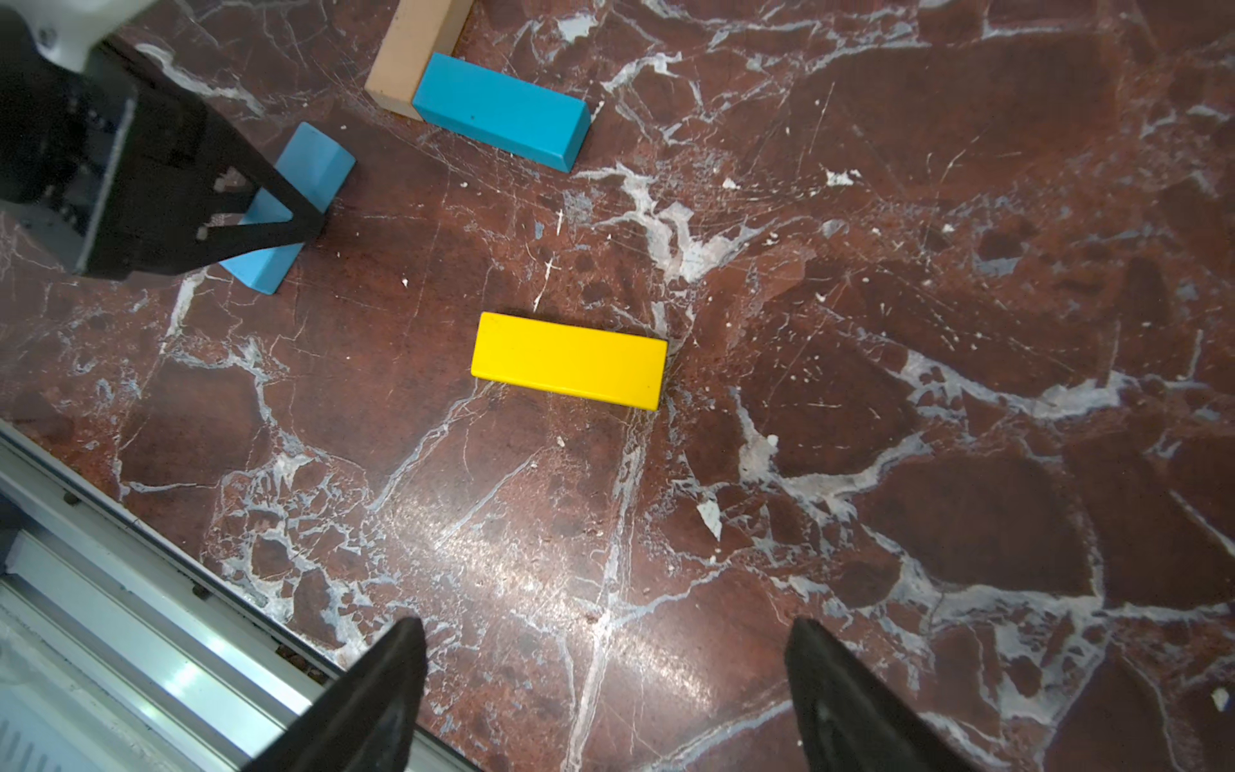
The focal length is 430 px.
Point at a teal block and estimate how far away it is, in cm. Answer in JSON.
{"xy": [516, 116], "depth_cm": 21.9}
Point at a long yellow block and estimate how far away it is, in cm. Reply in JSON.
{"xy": [602, 365], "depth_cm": 20.0}
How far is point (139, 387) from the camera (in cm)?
25.7
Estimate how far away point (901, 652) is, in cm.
18.5
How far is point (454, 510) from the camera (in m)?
0.220
